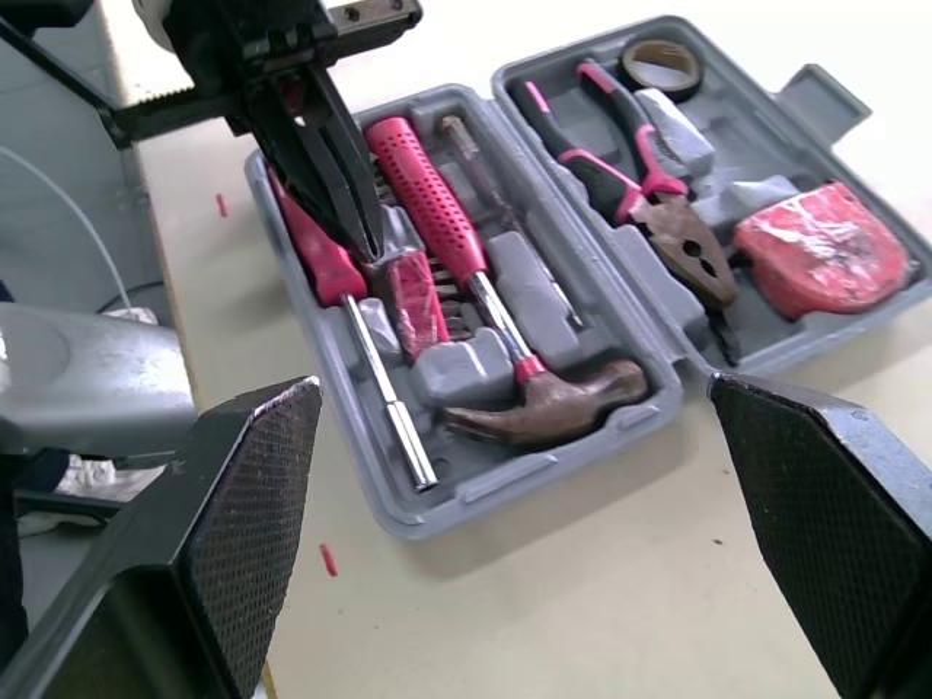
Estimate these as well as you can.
the red tape measure located at (817, 246) width - 2.3 in
far object the tape roll located at (660, 63) vs the hammer located at (488, 299) - the tape roll
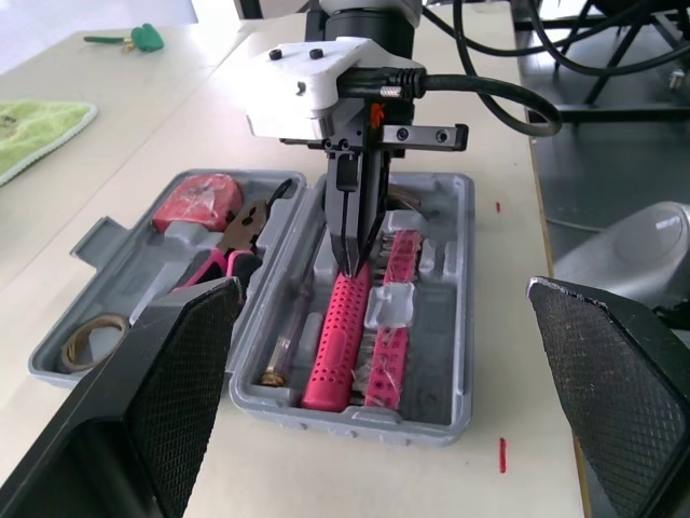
far object the red tape measure located at (197, 206) vs the pink perforated handle located at (340, 342) - the red tape measure
